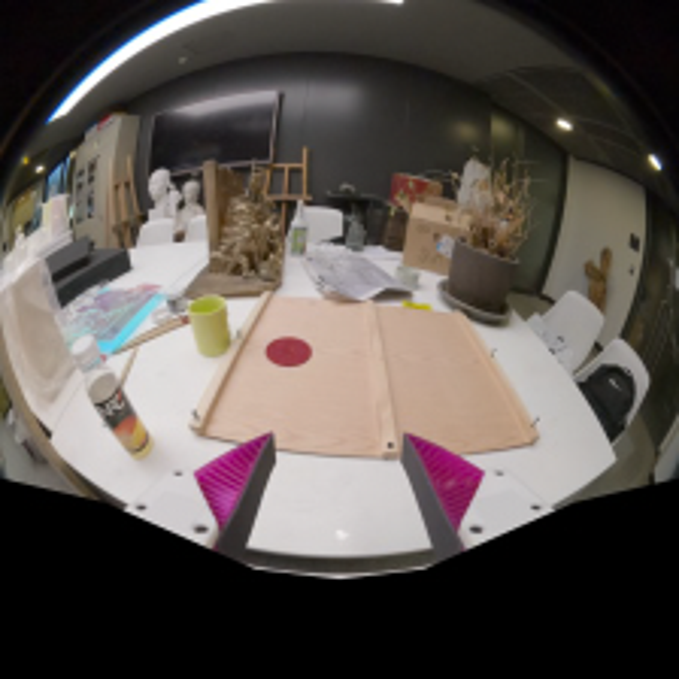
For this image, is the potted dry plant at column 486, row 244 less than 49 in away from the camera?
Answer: Yes
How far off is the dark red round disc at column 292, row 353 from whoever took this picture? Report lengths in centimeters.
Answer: 50.2
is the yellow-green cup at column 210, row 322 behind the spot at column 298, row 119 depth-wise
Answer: No
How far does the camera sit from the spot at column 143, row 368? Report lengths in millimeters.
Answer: 413
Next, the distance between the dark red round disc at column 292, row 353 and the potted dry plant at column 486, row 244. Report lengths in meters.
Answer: 0.649
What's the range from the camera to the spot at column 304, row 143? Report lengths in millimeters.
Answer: 2032
